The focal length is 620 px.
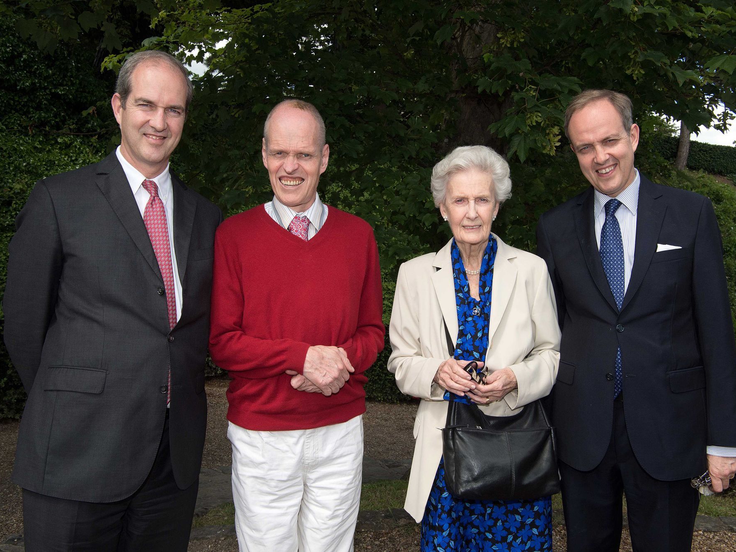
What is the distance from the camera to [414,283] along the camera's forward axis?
2702 millimetres

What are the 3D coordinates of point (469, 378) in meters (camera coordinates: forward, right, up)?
(2.39, 0.39, -0.40)

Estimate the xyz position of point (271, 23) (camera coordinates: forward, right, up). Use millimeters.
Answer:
(4743, -734, 1929)

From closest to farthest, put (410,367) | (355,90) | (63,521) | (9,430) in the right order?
(63,521) → (410,367) → (355,90) → (9,430)

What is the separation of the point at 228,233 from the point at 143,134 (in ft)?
1.64

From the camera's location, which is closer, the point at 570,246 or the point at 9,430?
the point at 570,246

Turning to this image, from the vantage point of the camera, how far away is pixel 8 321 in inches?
87.7

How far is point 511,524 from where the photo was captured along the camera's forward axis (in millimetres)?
2510

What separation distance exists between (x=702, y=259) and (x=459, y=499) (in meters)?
1.36

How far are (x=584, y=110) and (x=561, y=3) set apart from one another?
6.40 ft

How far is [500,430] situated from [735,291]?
13.0m

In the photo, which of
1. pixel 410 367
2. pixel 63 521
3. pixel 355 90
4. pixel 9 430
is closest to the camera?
pixel 63 521

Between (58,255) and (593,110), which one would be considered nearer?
(58,255)

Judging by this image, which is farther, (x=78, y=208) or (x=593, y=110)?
(x=593, y=110)

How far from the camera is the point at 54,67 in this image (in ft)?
35.4

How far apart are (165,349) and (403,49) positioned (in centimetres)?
393

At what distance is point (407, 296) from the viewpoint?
8.90 ft

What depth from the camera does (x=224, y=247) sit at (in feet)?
8.37

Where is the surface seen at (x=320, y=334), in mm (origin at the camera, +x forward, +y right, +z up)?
(2508, -193, -235)

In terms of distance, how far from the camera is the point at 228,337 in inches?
97.0

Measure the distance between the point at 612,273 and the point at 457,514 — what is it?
46.6 inches

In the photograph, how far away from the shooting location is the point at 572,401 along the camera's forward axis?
2.59 metres

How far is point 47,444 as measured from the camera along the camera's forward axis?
216 centimetres
